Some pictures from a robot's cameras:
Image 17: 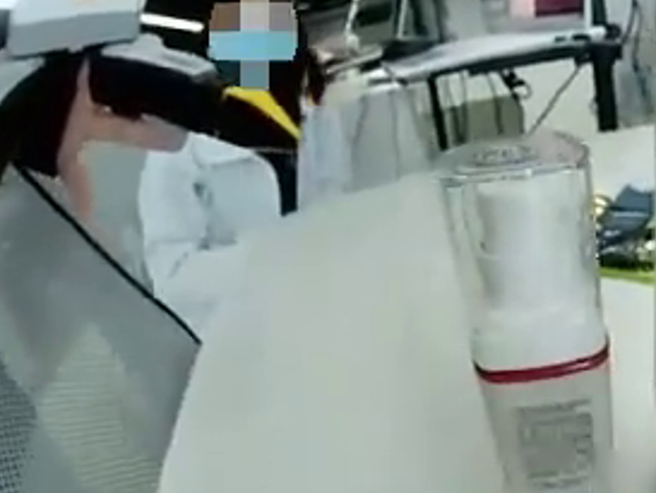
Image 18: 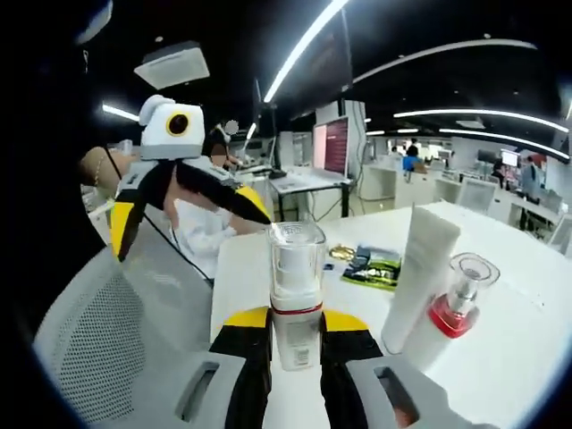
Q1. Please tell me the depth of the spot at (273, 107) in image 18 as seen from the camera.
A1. 147.7 cm.

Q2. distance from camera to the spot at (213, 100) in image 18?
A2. 338.4 cm.

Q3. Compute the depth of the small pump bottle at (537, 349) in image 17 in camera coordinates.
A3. 8.7 cm.

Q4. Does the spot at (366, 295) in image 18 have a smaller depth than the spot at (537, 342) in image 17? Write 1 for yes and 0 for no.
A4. 0

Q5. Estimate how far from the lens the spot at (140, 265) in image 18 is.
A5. 20.2 cm.

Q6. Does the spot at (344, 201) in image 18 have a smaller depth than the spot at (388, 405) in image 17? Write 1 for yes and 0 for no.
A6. 0

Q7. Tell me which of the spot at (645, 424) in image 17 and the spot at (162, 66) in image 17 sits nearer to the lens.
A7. The spot at (645, 424) in image 17.

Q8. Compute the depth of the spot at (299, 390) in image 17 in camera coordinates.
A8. 25.8 cm.

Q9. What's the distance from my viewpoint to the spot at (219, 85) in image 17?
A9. 24.5 cm.

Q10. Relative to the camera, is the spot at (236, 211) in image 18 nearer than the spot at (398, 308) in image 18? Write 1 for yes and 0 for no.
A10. 0

